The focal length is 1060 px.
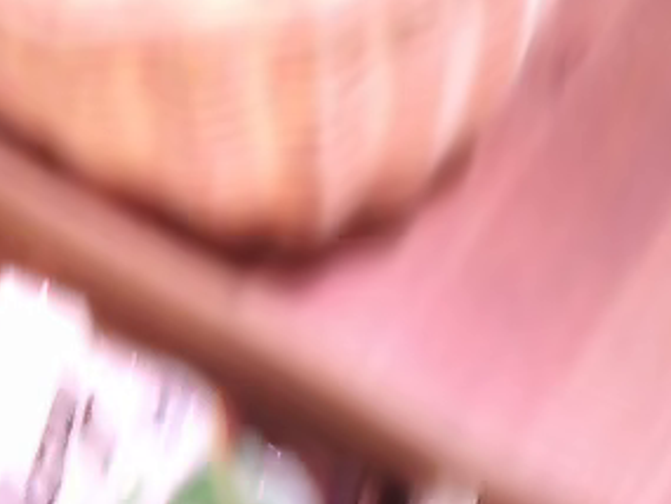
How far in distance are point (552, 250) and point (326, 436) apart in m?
0.079

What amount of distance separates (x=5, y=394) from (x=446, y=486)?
0.110 metres

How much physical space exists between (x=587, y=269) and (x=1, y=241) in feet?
0.501

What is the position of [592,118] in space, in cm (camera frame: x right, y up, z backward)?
(6.7, 3.4, -29.7)

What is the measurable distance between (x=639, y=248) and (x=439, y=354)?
58mm

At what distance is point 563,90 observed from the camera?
299mm

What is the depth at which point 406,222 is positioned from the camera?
289mm

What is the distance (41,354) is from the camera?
0.837 ft

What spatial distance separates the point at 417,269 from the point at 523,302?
2.8 cm

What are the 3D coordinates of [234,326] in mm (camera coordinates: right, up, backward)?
(-23, -17, -246)

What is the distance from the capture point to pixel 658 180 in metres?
0.293

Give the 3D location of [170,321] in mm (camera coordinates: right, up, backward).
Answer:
(-40, -17, -256)

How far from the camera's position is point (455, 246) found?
287 millimetres

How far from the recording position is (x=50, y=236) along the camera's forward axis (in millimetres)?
257

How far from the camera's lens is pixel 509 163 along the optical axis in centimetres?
29.3

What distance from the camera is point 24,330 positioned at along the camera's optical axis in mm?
257

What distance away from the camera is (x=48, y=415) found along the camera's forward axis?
25.3 centimetres
